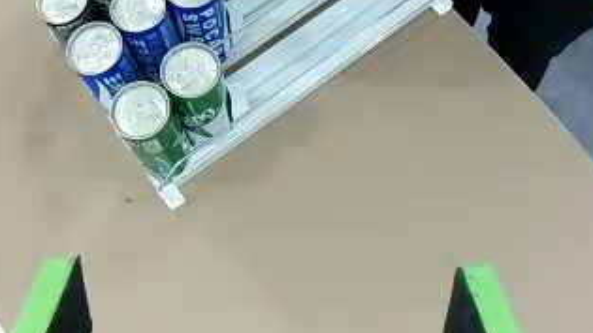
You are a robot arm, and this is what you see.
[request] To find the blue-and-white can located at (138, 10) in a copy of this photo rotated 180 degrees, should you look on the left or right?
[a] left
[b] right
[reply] b
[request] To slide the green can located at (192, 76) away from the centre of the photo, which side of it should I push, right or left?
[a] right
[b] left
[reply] a
